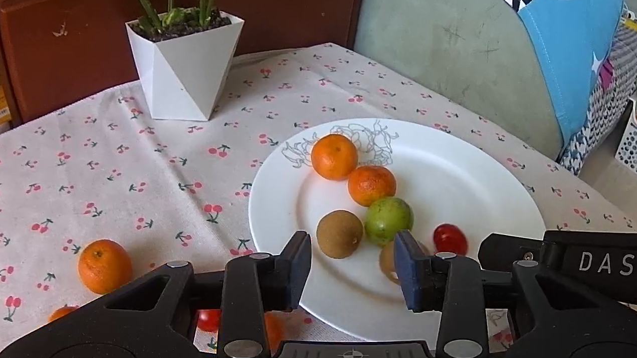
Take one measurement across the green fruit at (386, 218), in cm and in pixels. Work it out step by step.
Actual span ~ 3.0 cm
Endpoints: (365, 232), (408, 205)
Span in the image = sqrt((408 - 365)**2 + (232 - 205)**2) = 51 px
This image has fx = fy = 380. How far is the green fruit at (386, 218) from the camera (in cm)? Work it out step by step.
Depth = focal length * actual span / span in the image = 380 * 3.0 / 51 = 22.4 cm
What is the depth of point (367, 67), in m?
0.452
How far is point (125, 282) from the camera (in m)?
0.166
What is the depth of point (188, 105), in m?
0.301
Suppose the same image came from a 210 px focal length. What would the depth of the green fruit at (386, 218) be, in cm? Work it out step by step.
Depth = focal length * actual span / span in the image = 210 * 3.0 / 51 = 12.4 cm
